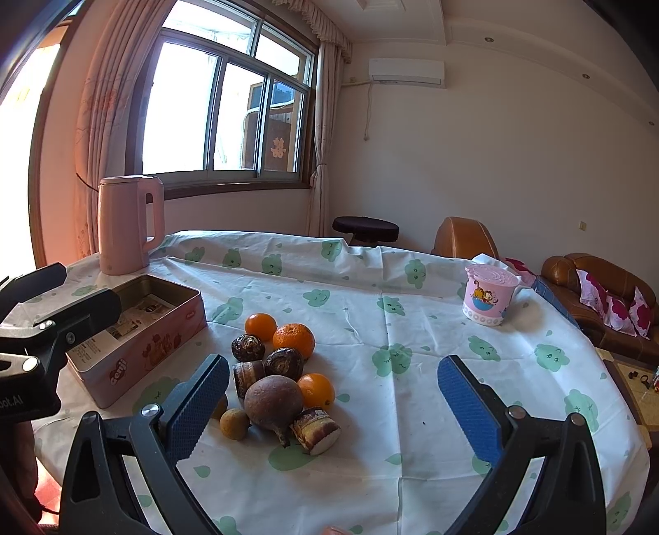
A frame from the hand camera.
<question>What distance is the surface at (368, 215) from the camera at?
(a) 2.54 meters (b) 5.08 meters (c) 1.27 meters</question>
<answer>a</answer>
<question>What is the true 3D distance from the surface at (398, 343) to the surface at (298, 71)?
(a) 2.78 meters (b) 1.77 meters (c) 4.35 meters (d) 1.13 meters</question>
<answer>a</answer>
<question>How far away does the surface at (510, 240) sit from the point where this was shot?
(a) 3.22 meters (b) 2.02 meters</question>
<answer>b</answer>
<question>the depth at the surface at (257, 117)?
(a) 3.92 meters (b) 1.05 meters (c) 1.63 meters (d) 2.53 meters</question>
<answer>c</answer>
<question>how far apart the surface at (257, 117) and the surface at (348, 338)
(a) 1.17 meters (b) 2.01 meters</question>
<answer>b</answer>
